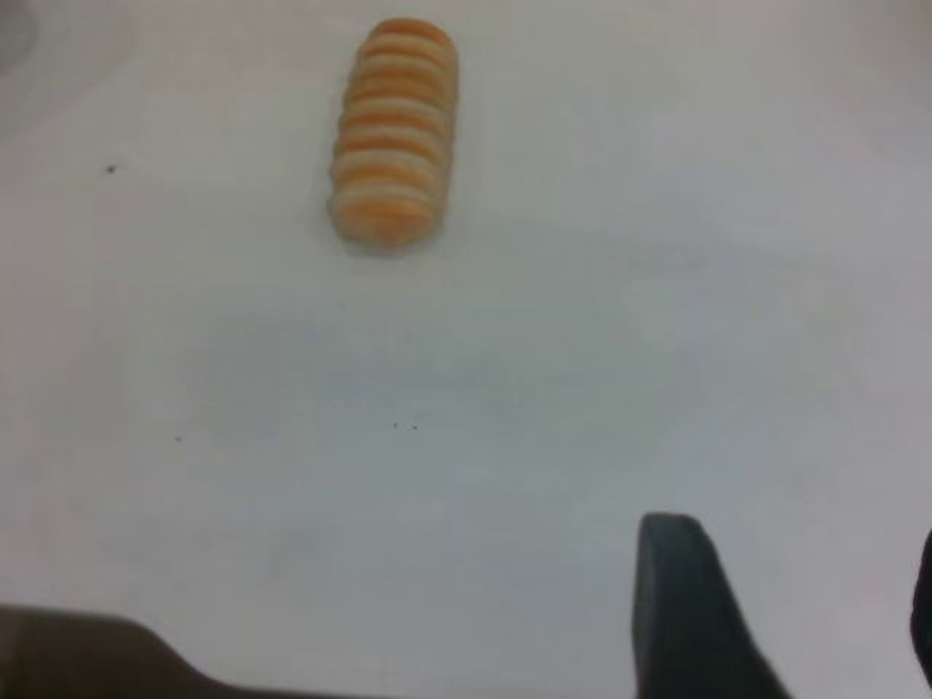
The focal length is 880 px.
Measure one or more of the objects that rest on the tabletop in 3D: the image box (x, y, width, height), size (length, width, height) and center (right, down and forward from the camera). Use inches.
- orange bread roll: [329, 19, 130, 229]; [5.4, 2.5, 1.6]; [-1.5, -4.8, 19.9] in

